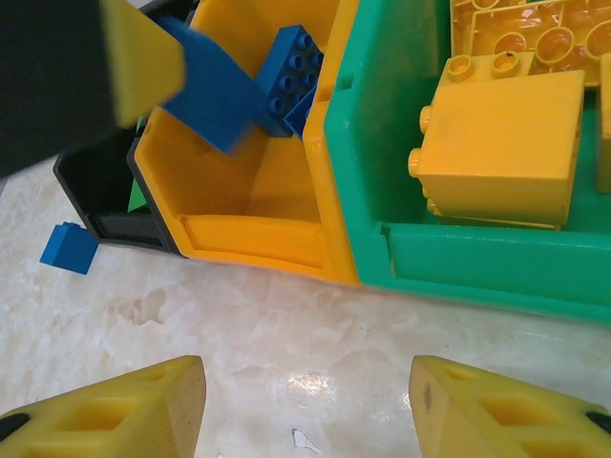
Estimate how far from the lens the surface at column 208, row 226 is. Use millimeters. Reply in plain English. Its depth is about 199 millimetres.
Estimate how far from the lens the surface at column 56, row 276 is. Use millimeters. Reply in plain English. Its depth is about 392 millimetres.
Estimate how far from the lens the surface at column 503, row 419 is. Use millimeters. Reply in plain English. Its depth is about 72 millimetres.
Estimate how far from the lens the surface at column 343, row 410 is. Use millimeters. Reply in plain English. Its depth is about 169 millimetres.
